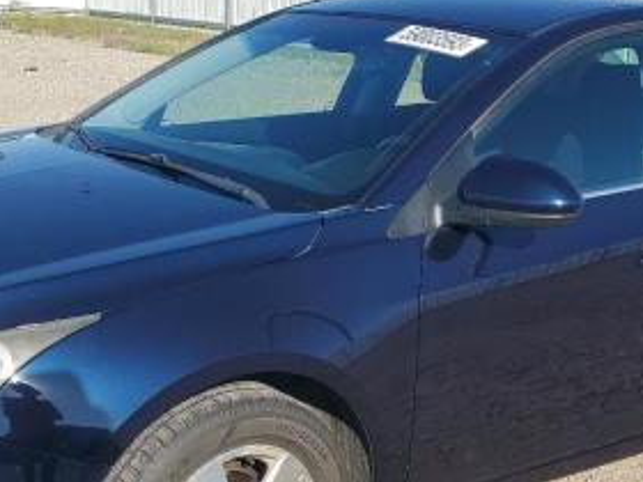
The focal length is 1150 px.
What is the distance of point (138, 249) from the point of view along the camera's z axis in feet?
9.16

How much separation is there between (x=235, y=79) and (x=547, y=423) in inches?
65.7

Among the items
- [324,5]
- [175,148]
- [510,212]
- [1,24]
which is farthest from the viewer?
[1,24]

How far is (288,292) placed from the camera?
9.19 feet

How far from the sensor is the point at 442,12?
153 inches

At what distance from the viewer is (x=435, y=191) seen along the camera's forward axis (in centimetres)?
308

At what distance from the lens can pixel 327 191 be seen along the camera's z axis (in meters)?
3.10

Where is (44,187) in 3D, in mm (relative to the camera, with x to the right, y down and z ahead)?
(-792, -152, 3318)

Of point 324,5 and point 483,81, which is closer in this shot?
point 483,81

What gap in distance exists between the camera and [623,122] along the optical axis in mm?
3582

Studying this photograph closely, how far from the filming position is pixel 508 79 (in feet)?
10.9

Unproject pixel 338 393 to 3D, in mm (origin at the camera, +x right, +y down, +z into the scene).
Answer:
(44, 386, 2880)

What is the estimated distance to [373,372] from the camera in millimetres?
2936

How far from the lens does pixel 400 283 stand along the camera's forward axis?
2973 mm

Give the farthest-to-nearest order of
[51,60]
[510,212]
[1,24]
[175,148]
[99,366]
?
[1,24] > [51,60] > [175,148] > [510,212] > [99,366]

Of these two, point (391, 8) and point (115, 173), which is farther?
point (391, 8)

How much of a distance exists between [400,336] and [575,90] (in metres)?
1.05

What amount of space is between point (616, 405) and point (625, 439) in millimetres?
169

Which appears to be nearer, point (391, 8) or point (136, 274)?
point (136, 274)

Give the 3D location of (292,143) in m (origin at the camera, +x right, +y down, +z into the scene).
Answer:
(-0.09, -0.29, 3.48)

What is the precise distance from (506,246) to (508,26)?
82 cm

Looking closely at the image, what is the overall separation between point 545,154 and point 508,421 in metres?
0.78

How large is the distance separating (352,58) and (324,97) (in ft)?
0.53
